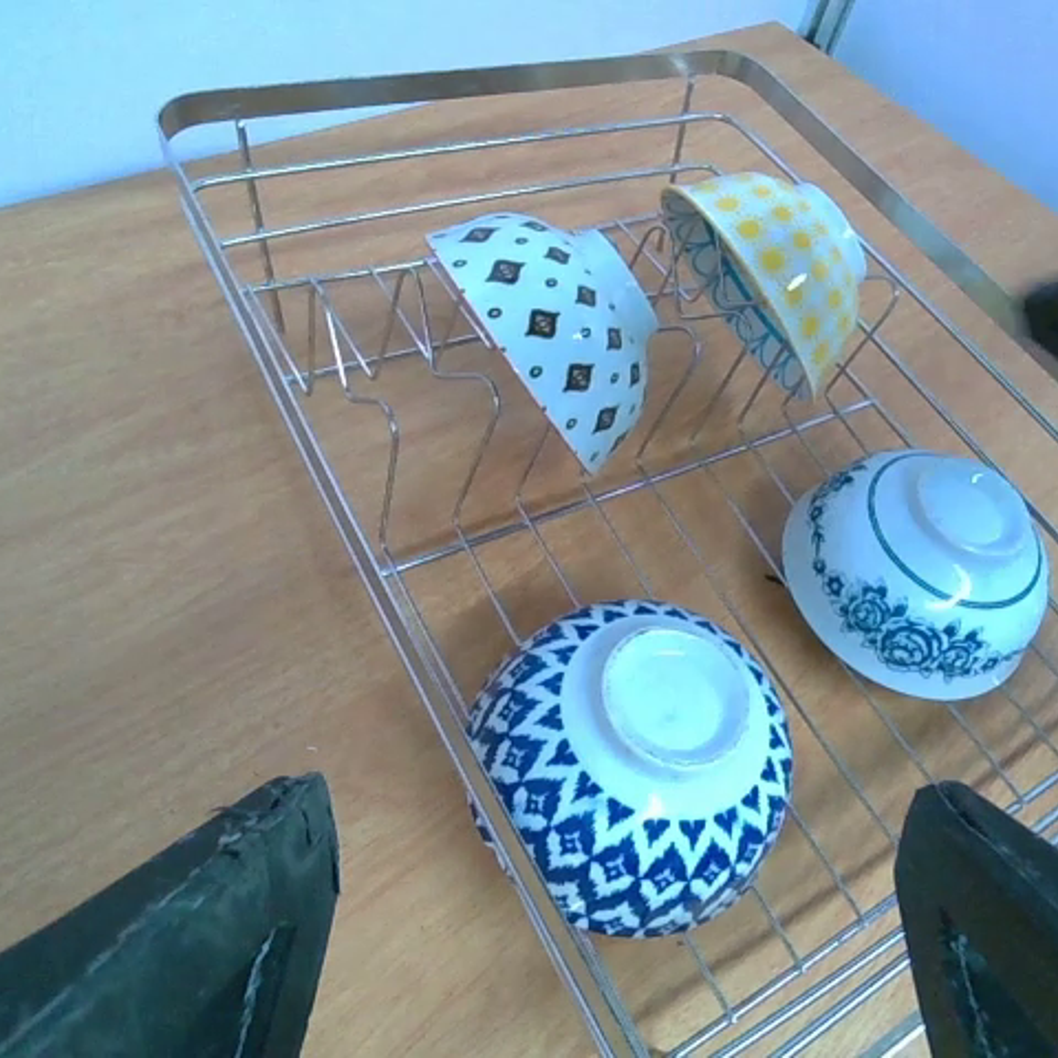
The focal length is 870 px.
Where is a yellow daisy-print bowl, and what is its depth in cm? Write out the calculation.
Location: (772, 247)
Opposite edges: (723, 177), (841, 350)
Size in pixels = sqrt((841 - 723)^2 + (350 - 177)^2) = 209 px
Actual size: about 9.1 cm
Depth = focal length * actual size / size in pixels = 870 * 9.1 / 209 = 37.9 cm
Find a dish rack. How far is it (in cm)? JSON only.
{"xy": [472, 523], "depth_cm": 38.8}
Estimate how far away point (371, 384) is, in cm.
42.2
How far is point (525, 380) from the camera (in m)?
0.30
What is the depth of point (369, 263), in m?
0.47
